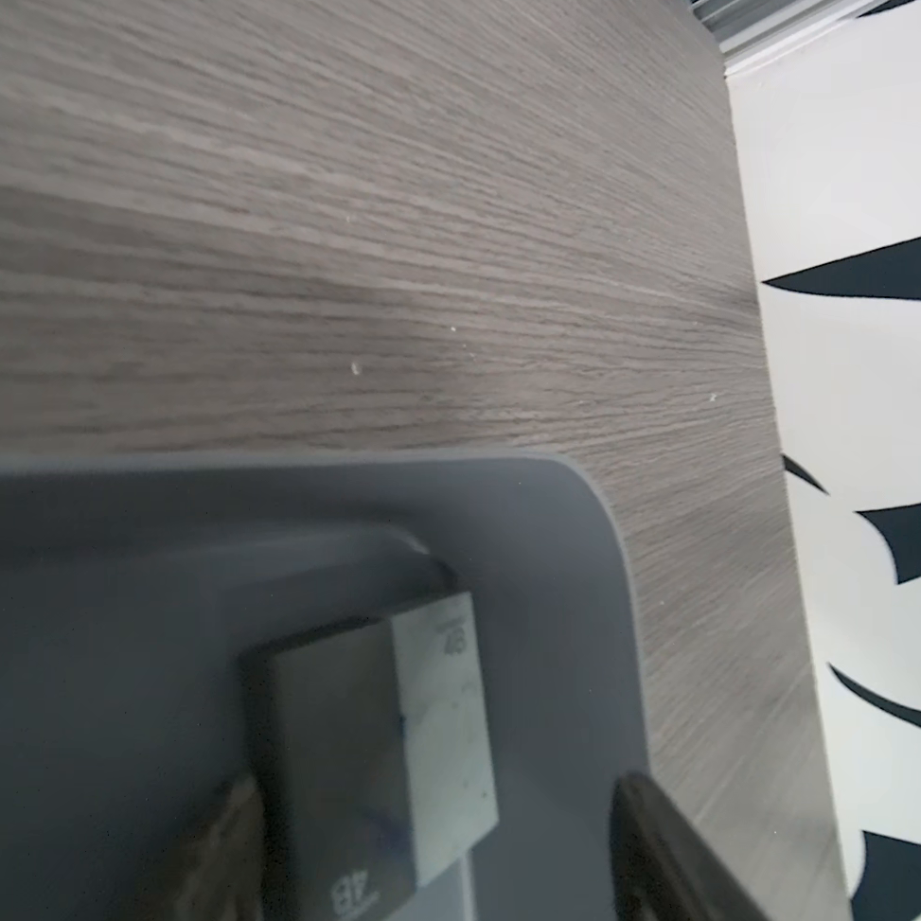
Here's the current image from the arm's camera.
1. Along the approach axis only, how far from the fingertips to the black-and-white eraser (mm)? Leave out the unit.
6
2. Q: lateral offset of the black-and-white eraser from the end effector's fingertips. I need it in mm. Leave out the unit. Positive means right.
-9
